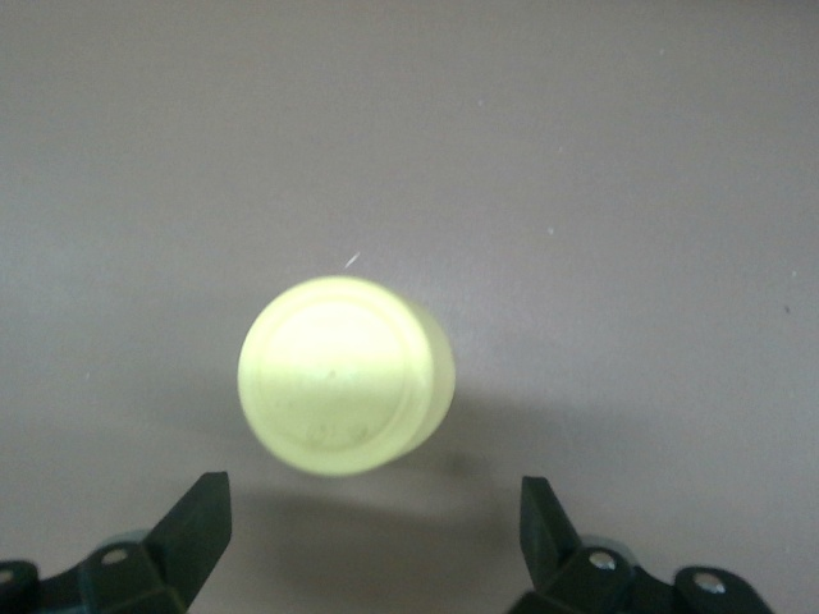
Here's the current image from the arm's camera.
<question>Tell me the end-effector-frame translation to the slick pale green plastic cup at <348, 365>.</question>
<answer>Left: 7 millimeters; up: 48 millimeters; back: 25 millimeters</answer>
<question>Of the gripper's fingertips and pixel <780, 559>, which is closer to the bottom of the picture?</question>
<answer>Pixel <780, 559></answer>
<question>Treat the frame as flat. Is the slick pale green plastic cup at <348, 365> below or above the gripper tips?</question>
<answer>Above</answer>
